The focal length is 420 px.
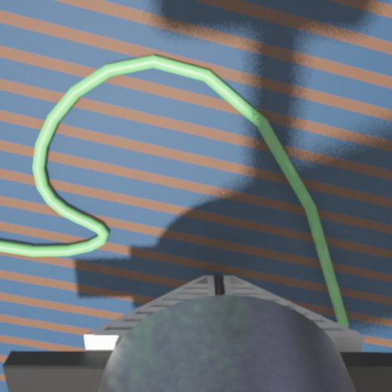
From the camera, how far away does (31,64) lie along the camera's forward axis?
0.412ft

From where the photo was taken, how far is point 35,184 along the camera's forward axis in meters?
0.139

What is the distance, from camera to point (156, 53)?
12.5 cm

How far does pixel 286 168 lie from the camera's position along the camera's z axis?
135mm
